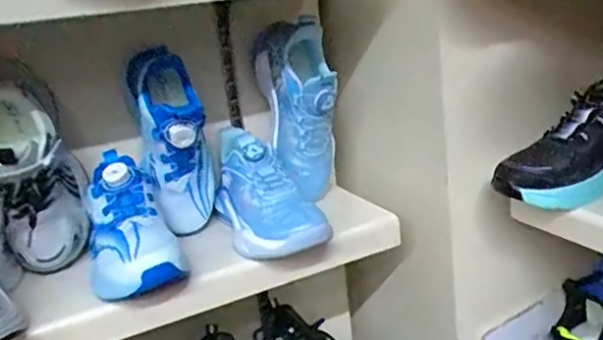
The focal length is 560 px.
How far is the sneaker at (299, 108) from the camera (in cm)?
75.2
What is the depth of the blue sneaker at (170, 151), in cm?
67.5
